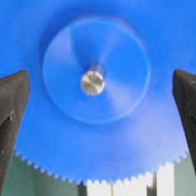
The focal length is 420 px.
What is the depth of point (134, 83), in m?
0.234
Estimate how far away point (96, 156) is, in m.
0.255
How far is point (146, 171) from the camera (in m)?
0.257
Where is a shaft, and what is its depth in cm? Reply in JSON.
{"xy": [93, 82], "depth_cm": 21.6}
